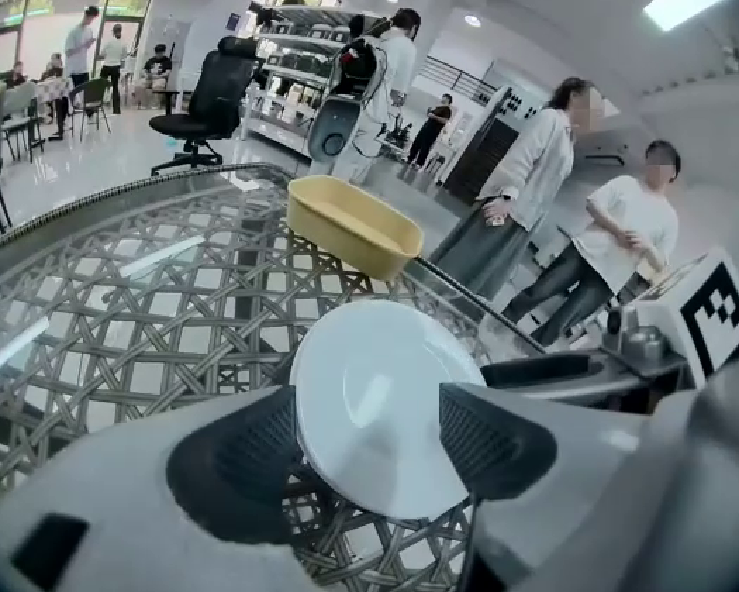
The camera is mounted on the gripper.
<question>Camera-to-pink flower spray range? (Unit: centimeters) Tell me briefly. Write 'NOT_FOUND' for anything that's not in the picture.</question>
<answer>NOT_FOUND</answer>
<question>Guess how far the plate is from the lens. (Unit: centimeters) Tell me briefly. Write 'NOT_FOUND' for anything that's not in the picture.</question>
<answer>The plate appears at a camera distance of 15cm.</answer>
